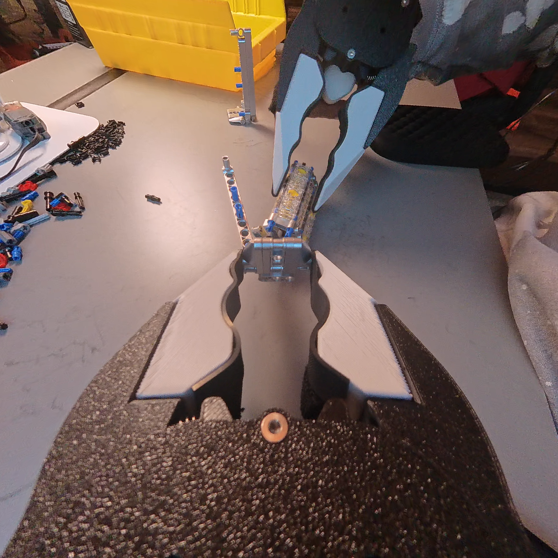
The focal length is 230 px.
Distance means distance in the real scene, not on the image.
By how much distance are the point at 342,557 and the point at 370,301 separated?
0.074 meters

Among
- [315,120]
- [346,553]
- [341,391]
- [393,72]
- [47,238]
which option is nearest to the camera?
[346,553]

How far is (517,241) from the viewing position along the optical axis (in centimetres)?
19.9

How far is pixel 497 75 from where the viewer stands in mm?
813

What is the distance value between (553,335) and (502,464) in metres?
0.091

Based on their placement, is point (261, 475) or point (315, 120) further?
point (315, 120)

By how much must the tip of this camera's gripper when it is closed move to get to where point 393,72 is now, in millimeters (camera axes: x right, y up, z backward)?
(88, 144, -27)

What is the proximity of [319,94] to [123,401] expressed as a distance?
22.9 cm

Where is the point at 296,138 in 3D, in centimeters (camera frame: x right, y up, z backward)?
(1.5, 11.8, -19.7)

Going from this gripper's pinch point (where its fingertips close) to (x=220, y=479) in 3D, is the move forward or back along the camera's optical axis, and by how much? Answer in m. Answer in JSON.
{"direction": "back", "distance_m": 0.108}

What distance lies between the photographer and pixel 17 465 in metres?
0.133

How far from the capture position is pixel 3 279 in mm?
189

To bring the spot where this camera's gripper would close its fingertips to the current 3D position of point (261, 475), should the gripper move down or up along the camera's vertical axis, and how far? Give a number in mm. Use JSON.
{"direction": "down", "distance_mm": 52}

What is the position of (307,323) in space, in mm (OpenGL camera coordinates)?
(23, -35, -185)

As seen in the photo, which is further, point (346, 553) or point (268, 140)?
point (268, 140)

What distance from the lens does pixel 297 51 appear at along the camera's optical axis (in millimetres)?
176

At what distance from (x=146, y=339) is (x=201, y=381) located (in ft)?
0.088

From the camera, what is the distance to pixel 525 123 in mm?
1948

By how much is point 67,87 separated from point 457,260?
60.9cm

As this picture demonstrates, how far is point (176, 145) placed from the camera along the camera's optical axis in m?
0.306

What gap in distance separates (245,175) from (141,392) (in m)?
0.267

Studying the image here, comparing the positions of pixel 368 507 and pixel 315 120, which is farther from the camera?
pixel 315 120

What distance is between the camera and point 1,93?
1.175 feet

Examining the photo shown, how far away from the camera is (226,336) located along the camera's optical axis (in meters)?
0.079

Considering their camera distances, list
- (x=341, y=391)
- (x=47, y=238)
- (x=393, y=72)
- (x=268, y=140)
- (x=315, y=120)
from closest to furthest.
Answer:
(x=341, y=391), (x=393, y=72), (x=47, y=238), (x=268, y=140), (x=315, y=120)

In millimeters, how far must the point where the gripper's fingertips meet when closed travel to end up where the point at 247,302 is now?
58

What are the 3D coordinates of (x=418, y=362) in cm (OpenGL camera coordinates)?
(4.2, -2.5, -7.1)
